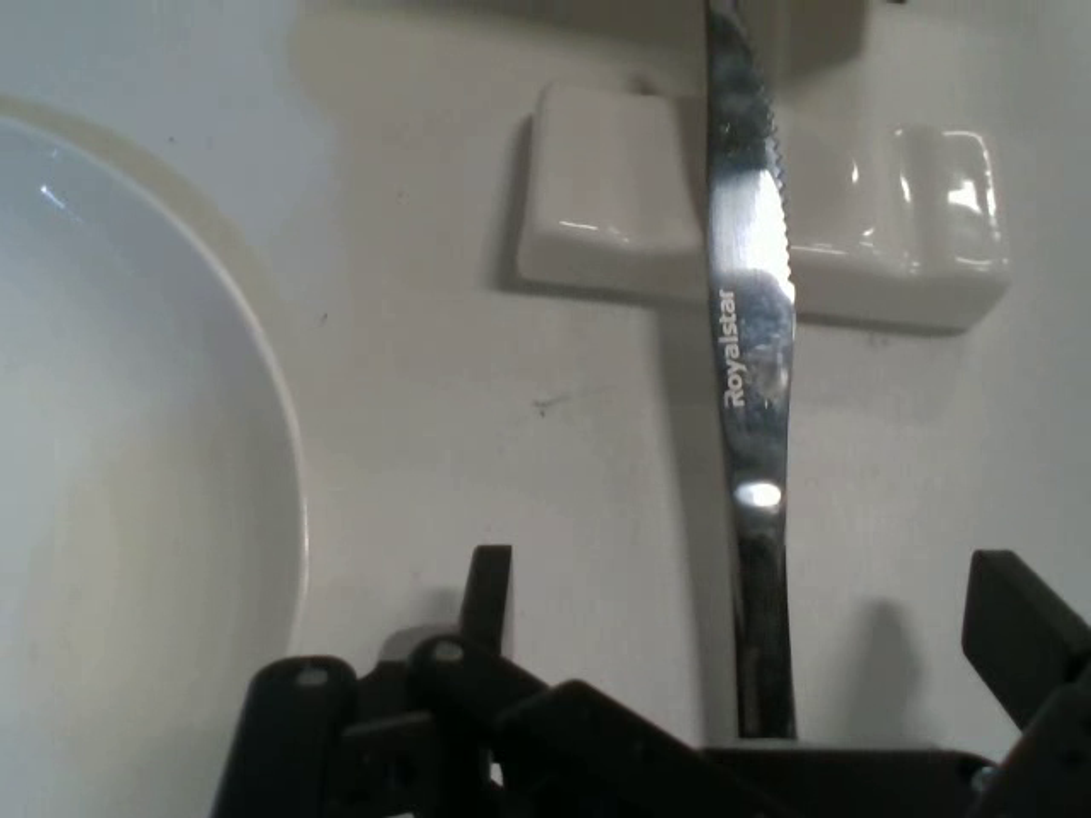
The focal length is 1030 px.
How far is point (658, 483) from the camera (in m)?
0.217
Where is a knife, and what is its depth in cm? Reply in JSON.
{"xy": [752, 293], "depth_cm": 21.0}
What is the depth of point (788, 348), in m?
0.211
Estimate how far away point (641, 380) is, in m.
0.224
